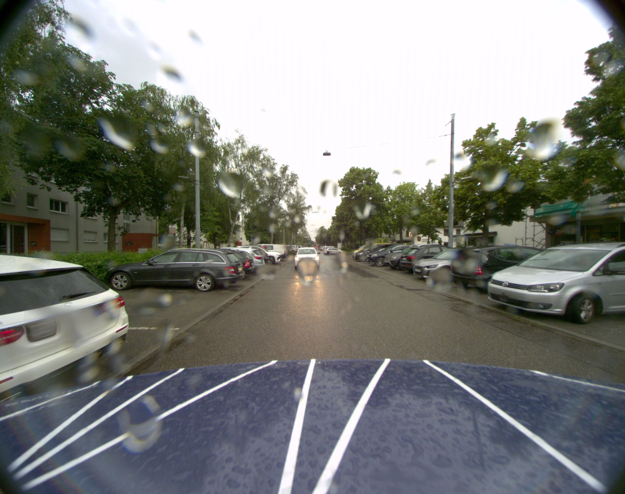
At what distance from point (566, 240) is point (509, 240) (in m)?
9.21

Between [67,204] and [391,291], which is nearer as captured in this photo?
[391,291]

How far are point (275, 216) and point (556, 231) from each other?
104 feet

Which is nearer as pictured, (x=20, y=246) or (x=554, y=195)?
(x=554, y=195)

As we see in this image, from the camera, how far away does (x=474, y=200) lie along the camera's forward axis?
53.9ft

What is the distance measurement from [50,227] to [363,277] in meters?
22.2

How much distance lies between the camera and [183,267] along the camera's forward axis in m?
7.46

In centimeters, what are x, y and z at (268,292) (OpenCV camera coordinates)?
(-171, 162, 828)

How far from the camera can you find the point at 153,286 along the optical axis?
24.1 ft

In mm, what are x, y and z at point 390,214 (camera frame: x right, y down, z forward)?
(11030, -5082, 31474)

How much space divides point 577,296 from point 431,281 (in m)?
5.99

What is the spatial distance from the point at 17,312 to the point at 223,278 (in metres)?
5.42

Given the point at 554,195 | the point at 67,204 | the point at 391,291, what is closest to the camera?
the point at 391,291

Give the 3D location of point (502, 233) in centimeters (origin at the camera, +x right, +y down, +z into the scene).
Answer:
(2381, -200, 2774)

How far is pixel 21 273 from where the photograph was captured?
2.57m

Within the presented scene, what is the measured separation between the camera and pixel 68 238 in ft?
70.8

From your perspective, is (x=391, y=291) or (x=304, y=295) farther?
(x=391, y=291)

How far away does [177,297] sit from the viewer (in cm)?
723

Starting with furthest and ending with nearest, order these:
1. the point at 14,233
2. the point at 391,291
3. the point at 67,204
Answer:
1. the point at 67,204
2. the point at 14,233
3. the point at 391,291

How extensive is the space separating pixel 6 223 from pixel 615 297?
27.4 metres

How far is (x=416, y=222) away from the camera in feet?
91.1

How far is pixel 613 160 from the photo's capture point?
432 inches

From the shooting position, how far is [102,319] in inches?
106
